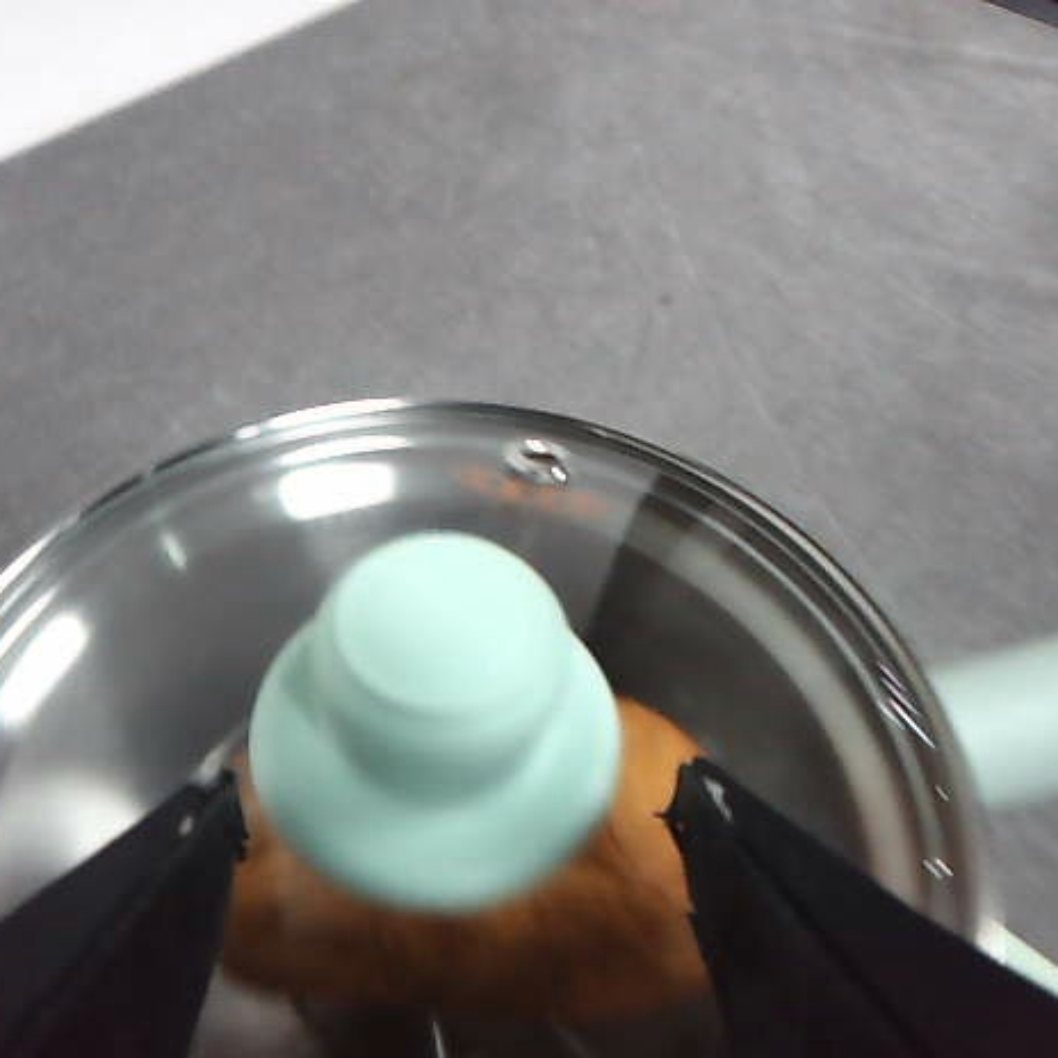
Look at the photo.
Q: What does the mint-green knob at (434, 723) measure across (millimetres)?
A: 43 millimetres.
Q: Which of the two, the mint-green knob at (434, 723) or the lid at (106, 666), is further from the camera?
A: The lid.
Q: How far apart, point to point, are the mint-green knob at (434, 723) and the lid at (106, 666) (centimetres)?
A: 8.9 centimetres.
